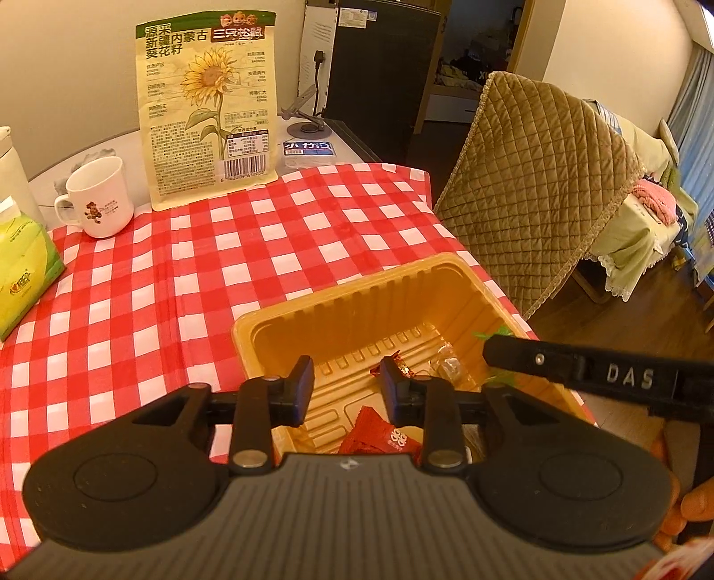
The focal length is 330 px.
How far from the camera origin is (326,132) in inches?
24.15

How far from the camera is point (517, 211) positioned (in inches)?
28.10

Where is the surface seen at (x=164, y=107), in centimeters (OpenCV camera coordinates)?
(-23.7, -22.6, 34.0)

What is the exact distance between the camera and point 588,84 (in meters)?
1.350

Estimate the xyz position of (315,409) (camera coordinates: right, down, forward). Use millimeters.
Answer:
(-27, 105, 258)

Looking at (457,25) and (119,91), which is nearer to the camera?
(119,91)

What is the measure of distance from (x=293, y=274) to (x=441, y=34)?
252.9cm

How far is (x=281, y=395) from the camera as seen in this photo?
9.6 cm

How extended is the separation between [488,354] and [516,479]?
140 millimetres

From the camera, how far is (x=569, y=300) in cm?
149.7

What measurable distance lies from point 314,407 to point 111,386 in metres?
0.189

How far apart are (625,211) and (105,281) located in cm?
190.5

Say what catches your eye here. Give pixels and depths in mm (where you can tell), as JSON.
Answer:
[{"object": "red snack packet", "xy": [379, 440], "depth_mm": 223}, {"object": "green tissue pack", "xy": [22, 276]}, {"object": "orange plastic tray", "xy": [348, 294], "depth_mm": 261}, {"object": "white mug", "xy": [101, 198], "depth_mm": 310}, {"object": "quilted chair", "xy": [536, 187], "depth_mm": 655}, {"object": "red-checked tablecloth", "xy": [134, 312], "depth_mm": 290}]

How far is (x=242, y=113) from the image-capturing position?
0.396m

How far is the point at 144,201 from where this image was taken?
40.8cm

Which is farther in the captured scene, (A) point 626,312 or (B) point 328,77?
(A) point 626,312

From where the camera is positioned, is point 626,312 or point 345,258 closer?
point 345,258

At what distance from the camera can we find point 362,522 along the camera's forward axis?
4.4 centimetres
